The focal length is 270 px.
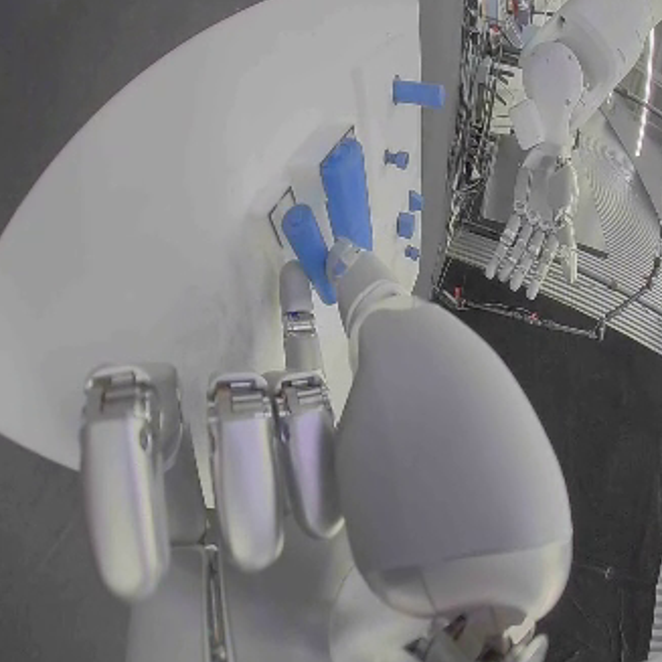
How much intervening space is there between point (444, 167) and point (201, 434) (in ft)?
1.920

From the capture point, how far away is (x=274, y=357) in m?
0.170

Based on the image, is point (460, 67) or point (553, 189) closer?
point (553, 189)

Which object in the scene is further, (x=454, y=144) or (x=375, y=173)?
(x=454, y=144)

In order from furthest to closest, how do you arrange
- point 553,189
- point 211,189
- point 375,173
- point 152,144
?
point 553,189, point 375,173, point 211,189, point 152,144

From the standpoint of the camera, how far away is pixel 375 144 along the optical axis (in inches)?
7.99

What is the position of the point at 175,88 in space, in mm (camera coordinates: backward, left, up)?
(-77, 58, 70)

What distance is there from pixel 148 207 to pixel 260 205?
0.183ft

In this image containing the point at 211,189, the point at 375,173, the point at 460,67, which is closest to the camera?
the point at 211,189

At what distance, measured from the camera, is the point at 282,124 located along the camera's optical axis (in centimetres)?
12.3

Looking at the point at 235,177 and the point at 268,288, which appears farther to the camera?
the point at 268,288

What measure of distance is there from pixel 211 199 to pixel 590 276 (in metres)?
1.219

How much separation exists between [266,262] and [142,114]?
0.274 feet

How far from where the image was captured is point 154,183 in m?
0.083

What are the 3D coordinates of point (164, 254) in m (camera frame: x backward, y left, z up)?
(-0.094, 0.064, 0.024)

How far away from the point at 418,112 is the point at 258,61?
0.247m

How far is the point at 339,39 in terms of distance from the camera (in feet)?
0.440

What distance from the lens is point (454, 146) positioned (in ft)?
1.831

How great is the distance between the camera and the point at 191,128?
0.088 metres

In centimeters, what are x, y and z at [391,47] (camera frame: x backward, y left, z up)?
(-18.3, -4.6, 19.5)

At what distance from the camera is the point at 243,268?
0.131 meters

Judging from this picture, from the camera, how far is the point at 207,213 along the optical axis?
106 millimetres

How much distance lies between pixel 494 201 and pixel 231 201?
90.2cm
